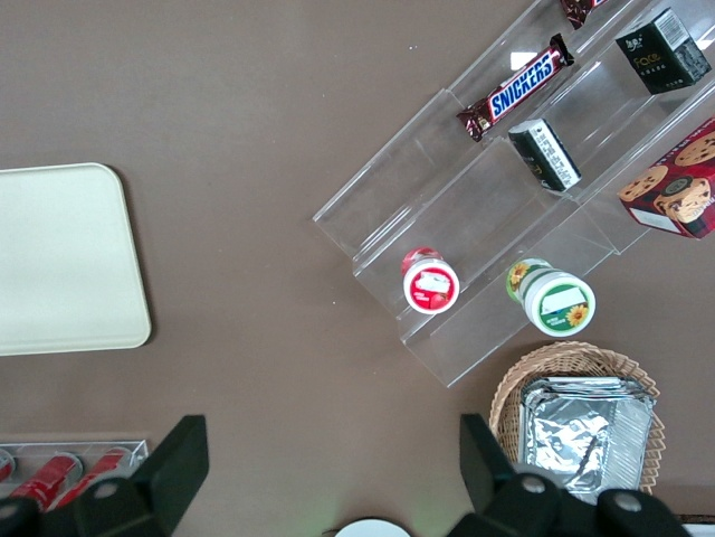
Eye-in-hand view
Find the distance between the point at (x=361, y=85) and the camera.
=> 538 millimetres
Find the distance between the point at (x=369, y=229) and the camera.
=> 578 millimetres
Find the distance between the point at (x=420, y=165) and the camera.
=> 558 millimetres
